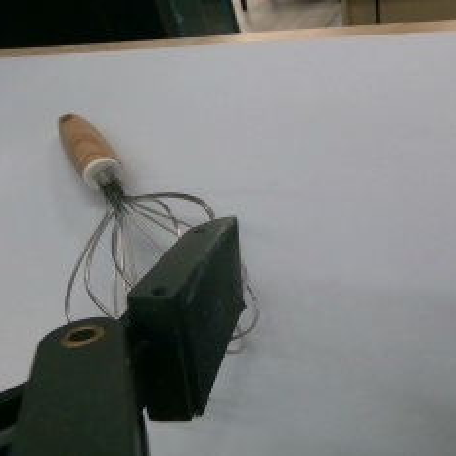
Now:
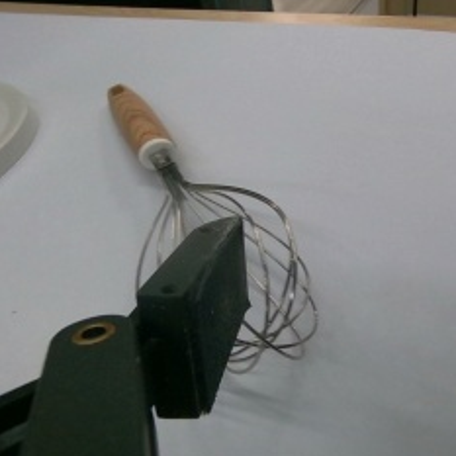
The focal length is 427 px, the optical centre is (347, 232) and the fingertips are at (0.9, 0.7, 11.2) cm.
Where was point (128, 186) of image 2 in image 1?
[75, 209]
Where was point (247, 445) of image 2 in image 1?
[189, 449]
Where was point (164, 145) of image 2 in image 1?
[108, 164]
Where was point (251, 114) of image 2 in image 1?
[202, 128]
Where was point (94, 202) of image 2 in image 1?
[40, 227]
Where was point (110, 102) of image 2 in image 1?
[60, 131]
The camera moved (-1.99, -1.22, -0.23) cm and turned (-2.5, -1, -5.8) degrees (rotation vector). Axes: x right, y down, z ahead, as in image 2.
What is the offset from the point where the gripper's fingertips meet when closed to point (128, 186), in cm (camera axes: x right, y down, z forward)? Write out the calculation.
In image 1: (75, 209)
Lens distortion: small
Corrected for the turn = (75, 209) rotated by (2.5, 1, 5.8) degrees = (89, 164)
Disparity in x = 89 - 128 = -39 px
Pixels from centre = 89 - 347 = -258 px
Depth = (focal length * move right - pixels from centre * move ahead) / disparity = (427 * (-1.99) - (-258) * (-0.23)) / (-39) = (-849.73 - 59.34) / (-39) = -909.07 / (-39) = 23.3 cm
Right of the camera ≈ -12.1 cm
Down from the camera ≈ -2.5 cm
From the fingertips = (right, down, depth) - fingertips = (-12.1, -2.5, 23.3) - (0.9, 0.7, 11.2) = (-13.0, -3.2, 12.1) cm
Is that point where the fingertips would close? no
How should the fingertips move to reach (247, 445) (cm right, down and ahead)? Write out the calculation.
In image 1: (189, 449)
Lens distortion: small
Corrected for the turn = (189, 449) rotated by (2.5, 1, 5.8) degrees = (181, 409)
Disparity in x = 181 - 247 = -66 px
Pixels from centre = 181 - 347 = -166 px
Depth = (focal length * move right - pixels from centre * move ahead) / disparity = (427 * (-1.99) - (-166) * (-0.23)) / (-66) = (-849.73 - 38.18) / (-66) = -887.91 / (-66) = 13.5 cm
Right of the camera = (x - centre x) * depth / focal length = (247 - 347) * 13.5 / 427 = -3.2 cm
Down from the camera = (y - centre y) * depth / focal length = (445 - 232) * 13.5 / 427 = 6.7 cm
From the fingertips = (right, down, depth) - fingertips = (-3.2, 6.7, 13.5) - (0.9, 0.7, 11.2) = (-4.1, 6.0, 2.3) cm
Is that point where the fingertips would close? no
